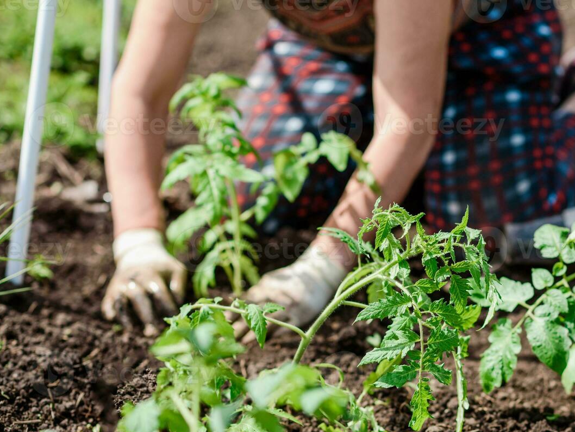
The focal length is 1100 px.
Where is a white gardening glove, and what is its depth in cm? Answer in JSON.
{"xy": [297, 289], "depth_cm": 144.8}
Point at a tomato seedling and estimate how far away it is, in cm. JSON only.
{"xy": [229, 172], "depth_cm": 137.2}
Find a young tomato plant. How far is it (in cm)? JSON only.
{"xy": [407, 329], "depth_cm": 113.0}
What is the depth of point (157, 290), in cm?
145.4
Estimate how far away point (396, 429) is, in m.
1.330
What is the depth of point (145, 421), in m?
0.972
